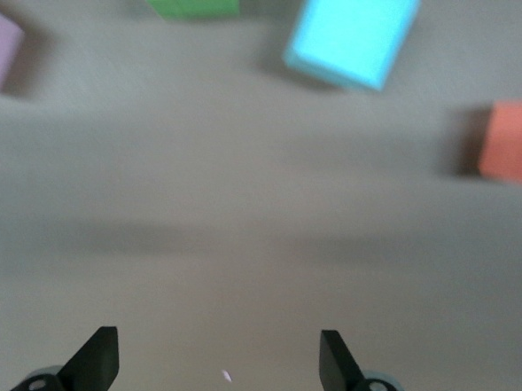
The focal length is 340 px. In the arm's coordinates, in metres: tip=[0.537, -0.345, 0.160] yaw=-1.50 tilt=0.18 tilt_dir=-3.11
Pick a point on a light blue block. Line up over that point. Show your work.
Light blue block: pixel (346, 42)
Spot straight below the gripper: (230, 236)
Gap right in the image ≈ 0.081 m
Gap up in the image ≈ 0.152 m
Image right, in the arm's axes = (cos(yaw), sin(yaw)) = (cos(-1.50), sin(-1.50)) = (0.071, -0.997)
Image up, in the arm's axes = (-sin(yaw), cos(yaw)) = (0.997, 0.071)
Move = gap right · image right + gap up · image up = 0.081 · (0.071, -0.997) + 0.152 · (0.997, 0.071) = (0.157, -0.070) m
Target = tip + move = (0.537, -0.345) + (0.157, -0.070) = (0.694, -0.415) m
Length of the move = √(0.157² + (-0.070)²) = 0.172 m
Already lined up (within 0.02 m)? 0.172 ≥ 0.02, so no
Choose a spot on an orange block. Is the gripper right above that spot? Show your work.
Orange block: pixel (501, 157)
Spot straight below the gripper: (230, 236)
Gap right in the image ≈ 0.226 m
Gap up in the image ≈ 0.070 m
Image right, in the arm's axes = (cos(yaw), sin(yaw)) = (cos(-1.50), sin(-1.50)) = (0.071, -0.997)
Image up, in the arm's axes = (-sin(yaw), cos(yaw)) = (0.997, 0.071)
Move = gap right · image right + gap up · image up = 0.226 · (0.071, -0.997) + 0.070 · (0.997, 0.071) = (0.086, -0.220) m
Target = tip + move = (0.537, -0.345) + (0.086, -0.220) = (0.623, -0.565) m
Length of the move = √(0.086² + (-0.220)²) = 0.236 m
Lined up (within 0.02 m)? 0.236 ≥ 0.02, so no
